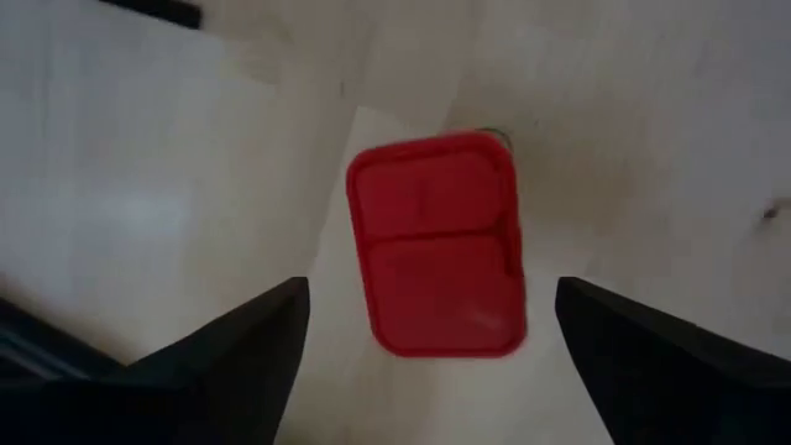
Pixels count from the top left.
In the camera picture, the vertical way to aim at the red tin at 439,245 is up.
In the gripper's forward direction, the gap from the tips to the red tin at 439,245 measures 0.009m.
